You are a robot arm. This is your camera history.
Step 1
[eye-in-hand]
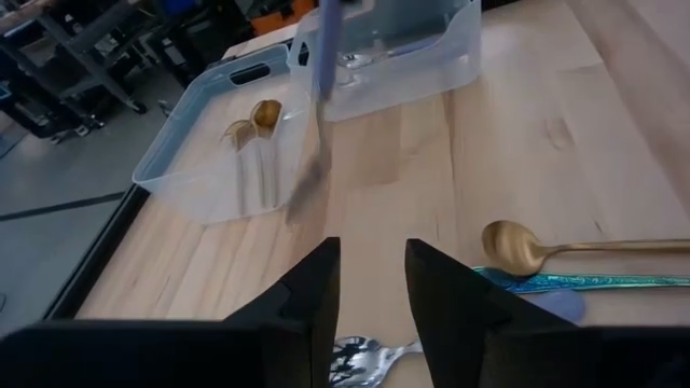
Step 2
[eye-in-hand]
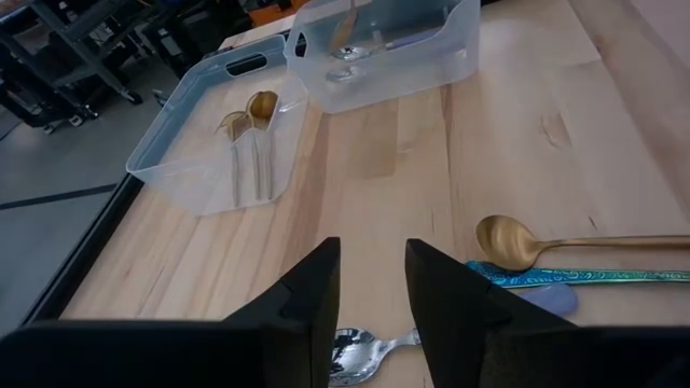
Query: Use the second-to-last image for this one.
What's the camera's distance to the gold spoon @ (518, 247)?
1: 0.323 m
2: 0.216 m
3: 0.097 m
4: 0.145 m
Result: 2
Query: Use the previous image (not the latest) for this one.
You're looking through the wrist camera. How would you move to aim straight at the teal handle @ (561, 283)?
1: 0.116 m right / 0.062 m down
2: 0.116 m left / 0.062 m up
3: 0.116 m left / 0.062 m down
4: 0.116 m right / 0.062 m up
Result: 1
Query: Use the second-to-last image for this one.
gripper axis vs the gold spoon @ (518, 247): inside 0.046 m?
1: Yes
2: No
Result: 2
